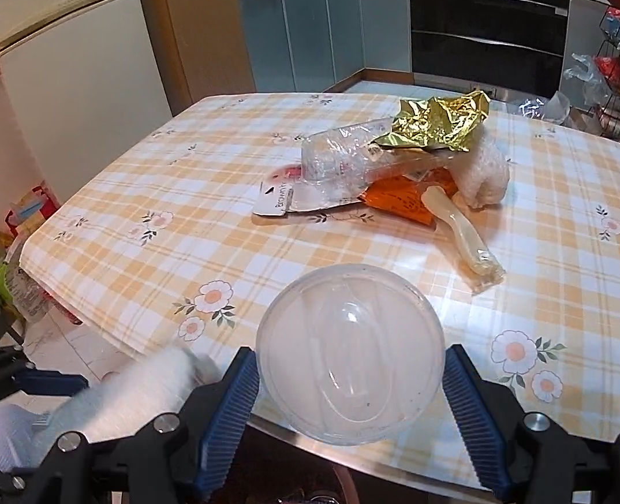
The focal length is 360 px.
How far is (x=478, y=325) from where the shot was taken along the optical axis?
254mm

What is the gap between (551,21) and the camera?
48.03 inches

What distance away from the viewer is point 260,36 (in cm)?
129.2

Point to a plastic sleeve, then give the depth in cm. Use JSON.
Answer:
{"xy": [466, 238], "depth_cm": 29.8}

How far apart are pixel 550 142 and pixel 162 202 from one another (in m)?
0.585

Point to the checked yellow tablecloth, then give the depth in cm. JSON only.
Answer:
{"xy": [610, 299], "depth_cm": 23.7}

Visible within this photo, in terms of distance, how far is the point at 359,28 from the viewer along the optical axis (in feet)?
6.111

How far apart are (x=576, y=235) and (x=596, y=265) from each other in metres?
0.045

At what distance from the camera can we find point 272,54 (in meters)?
1.397

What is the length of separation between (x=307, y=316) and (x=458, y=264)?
0.219 metres

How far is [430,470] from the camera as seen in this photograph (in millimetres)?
185

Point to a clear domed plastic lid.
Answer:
[351,350]

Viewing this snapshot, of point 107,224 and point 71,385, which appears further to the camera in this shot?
point 107,224

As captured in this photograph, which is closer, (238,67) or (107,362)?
(107,362)

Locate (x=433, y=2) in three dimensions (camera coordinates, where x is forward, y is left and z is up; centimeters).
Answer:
(153.6, -63.8, 141.1)

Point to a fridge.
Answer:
[62, 39]

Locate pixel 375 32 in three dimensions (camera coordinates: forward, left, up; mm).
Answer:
(1864, -362, 1356)

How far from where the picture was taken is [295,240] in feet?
1.186

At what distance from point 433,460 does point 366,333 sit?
5.32 inches

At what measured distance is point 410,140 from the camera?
339 millimetres

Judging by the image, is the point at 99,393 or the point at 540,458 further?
the point at 99,393
